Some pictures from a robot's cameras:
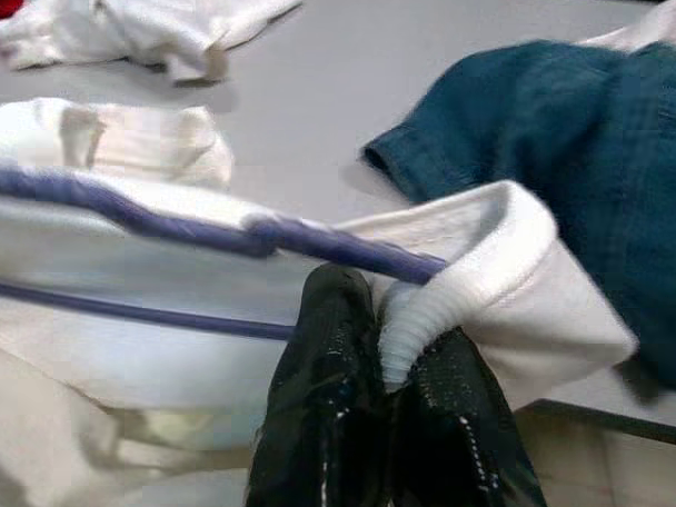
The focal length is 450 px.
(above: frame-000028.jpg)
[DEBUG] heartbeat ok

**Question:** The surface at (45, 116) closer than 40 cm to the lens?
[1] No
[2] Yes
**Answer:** 2

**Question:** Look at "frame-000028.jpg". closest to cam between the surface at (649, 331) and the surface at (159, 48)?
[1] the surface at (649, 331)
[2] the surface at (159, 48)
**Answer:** 1

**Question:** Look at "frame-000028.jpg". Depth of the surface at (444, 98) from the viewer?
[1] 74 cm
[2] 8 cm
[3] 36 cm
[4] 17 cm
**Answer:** 3

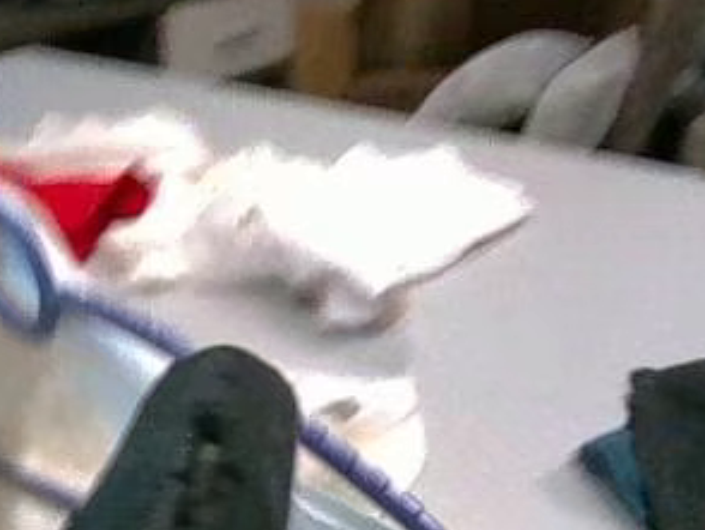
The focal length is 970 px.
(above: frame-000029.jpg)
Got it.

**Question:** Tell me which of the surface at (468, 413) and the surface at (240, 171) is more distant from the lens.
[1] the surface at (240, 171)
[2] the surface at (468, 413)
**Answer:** 1

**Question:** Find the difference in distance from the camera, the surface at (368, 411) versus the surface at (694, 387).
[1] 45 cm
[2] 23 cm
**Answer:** 1

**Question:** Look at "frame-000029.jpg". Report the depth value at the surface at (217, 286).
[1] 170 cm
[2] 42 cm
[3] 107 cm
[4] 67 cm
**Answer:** 4

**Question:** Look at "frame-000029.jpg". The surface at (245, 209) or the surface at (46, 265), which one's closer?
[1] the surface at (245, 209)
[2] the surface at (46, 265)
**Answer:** 2

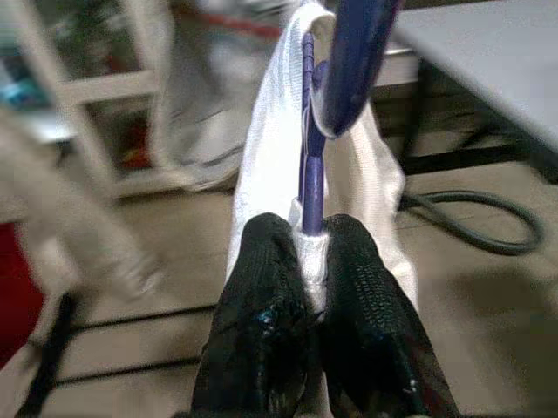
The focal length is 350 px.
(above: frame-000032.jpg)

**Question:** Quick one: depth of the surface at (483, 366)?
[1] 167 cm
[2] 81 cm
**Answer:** 2

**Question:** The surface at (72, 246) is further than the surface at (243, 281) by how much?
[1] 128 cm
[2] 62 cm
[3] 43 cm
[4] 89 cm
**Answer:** 3

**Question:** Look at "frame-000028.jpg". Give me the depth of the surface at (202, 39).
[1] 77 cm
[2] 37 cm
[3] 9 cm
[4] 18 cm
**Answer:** 2

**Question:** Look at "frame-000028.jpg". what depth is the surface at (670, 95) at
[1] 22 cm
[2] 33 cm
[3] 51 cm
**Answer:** 1

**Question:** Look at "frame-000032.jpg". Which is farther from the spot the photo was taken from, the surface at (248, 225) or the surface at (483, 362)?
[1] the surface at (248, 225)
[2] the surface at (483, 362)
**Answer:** 2

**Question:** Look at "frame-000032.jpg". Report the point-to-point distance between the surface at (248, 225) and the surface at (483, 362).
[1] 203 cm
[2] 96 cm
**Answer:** 2

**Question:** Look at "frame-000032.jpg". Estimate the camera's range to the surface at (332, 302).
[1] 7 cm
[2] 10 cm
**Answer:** 1

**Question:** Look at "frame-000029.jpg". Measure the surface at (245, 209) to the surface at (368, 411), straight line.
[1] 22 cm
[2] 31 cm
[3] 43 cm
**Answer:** 1

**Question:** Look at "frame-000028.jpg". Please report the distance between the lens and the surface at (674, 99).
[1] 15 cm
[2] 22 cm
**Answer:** 2

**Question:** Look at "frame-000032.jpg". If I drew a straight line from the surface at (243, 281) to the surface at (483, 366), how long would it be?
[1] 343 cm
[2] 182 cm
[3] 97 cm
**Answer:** 3

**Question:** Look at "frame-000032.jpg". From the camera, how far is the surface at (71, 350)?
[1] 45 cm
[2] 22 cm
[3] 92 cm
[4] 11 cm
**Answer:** 3

